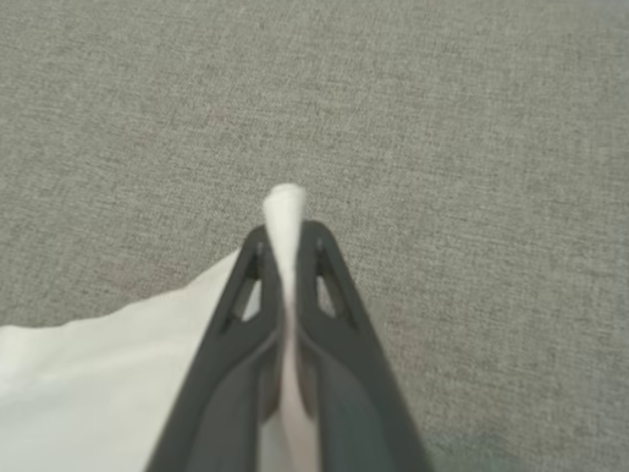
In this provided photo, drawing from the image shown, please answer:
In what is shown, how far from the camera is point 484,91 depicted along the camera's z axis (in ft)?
0.646

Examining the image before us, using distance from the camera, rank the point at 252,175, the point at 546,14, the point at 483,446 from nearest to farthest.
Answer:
1. the point at 483,446
2. the point at 252,175
3. the point at 546,14

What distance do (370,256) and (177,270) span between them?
0.056 meters

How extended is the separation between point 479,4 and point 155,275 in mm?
147

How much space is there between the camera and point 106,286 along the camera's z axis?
0.573 ft

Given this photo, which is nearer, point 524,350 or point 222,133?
point 524,350

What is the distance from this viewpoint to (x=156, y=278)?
175 mm

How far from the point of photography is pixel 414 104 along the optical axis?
0.195m

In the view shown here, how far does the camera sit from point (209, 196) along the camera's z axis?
0.184 m

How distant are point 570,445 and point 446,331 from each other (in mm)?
39

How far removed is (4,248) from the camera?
182 mm

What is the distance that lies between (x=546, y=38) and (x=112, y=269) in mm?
163

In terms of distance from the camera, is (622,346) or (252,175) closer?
(622,346)

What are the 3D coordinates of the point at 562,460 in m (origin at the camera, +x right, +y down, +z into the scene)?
(0.059, 0.053, 0.152)

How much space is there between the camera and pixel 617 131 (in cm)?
18.6

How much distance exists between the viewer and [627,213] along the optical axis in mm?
175

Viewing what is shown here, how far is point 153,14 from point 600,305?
0.180m

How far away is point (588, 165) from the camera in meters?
0.182

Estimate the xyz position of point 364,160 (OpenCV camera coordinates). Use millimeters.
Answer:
(15, -23, 187)

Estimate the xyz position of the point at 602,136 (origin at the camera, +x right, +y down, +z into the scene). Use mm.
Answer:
(87, -30, 186)

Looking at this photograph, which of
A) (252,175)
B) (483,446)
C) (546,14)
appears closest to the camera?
(483,446)

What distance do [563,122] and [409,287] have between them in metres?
0.073

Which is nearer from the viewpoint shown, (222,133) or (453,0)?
(222,133)
